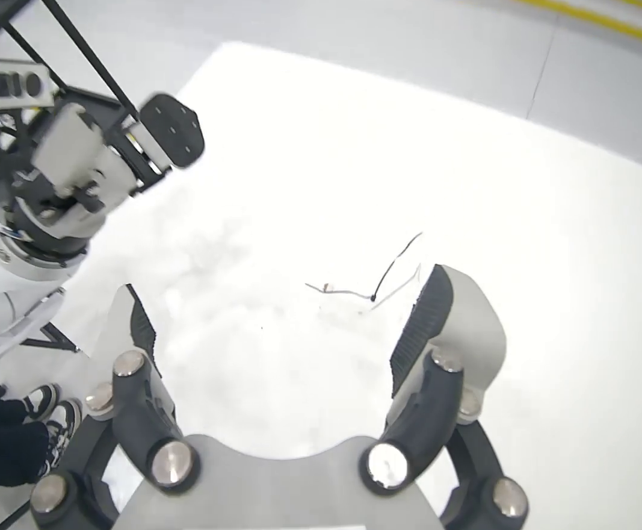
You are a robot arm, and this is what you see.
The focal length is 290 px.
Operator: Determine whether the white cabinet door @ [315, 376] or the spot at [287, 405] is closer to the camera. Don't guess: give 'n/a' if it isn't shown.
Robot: n/a
Operator: How far is the spot at [248, 85] located from the spot at [183, 267]?
Robot: 36.9 centimetres.
Operator: What's the depth to the spot at [210, 139]?
Robot: 46.5 centimetres.
Operator: Let me know whether the white table @ [517, 188] is farther from the camera than 20 centimetres. Don't guess: give 'n/a' if it isn't shown.
Robot: Yes.
